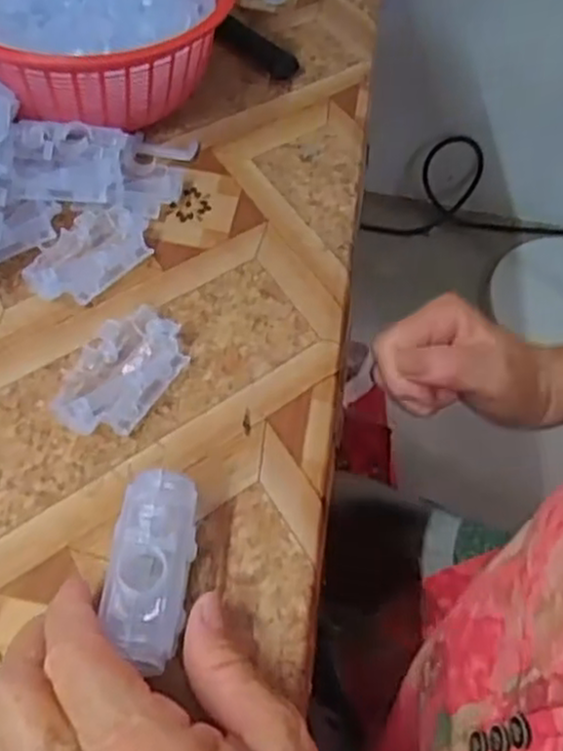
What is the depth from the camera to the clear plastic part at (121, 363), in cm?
36.0
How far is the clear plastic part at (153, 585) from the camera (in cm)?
27.7
